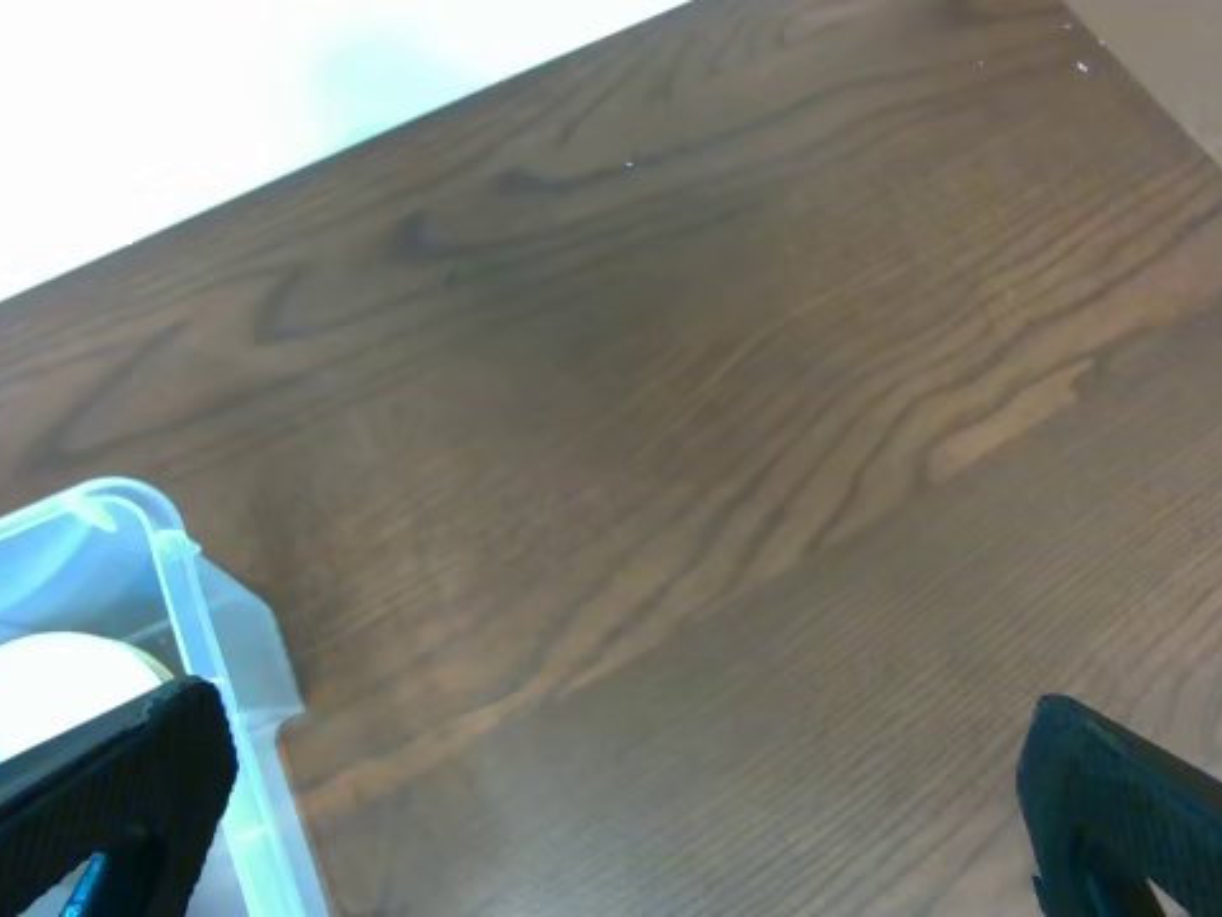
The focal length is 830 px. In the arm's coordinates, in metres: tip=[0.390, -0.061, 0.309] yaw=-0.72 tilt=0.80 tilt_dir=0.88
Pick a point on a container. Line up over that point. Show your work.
Container: at (87, 564)
Where the gripper would land: (632, 771)
Gap right in the picture ≈ -0.215 m
Gap up in the picture ≈ 0.074 m
Picture right, in the arm's axes = (cos(yaw), sin(yaw)) = (cos(-0.72), sin(-0.72)) = (0.752, -0.659)
Picture up, in the arm's axes = (-sin(yaw), cos(yaw)) = (0.659, 0.752)
Move = gap right × picture right + gap up × picture up = -0.215 × (0.752, -0.659) + 0.074 × (0.659, 0.752) = (-0.113, 0.197) m
New position = tip + move = (0.390, -0.061) + (-0.113, 0.197) = (0.277, 0.136) m
Length of the move = √((-0.113)² + 0.197²) = 0.227 m
Lined up before moving (within 0.02 m)? 0.227 ≥ 0.02, so no
